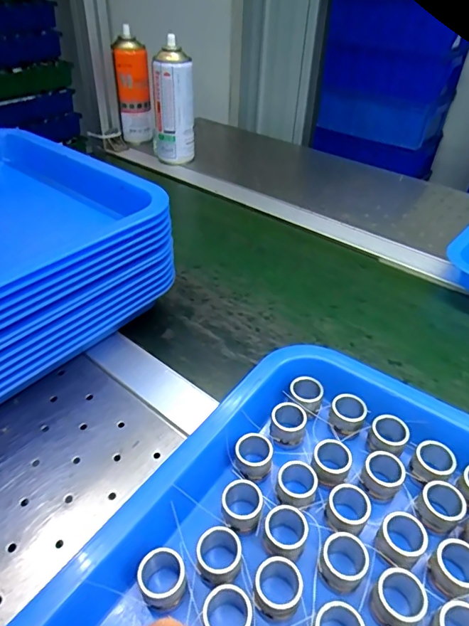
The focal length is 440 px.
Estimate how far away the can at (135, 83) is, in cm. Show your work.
Edge pixels: (125, 23), (139, 144)
Real span ≈ 21.6 cm
Span in pixels = √((139 − 125)² + (144 − 23)²) = 122 px
Distance from the camera = focal length × real span / span in pixels = 440 × 21.6 / 122 = 77.9 cm
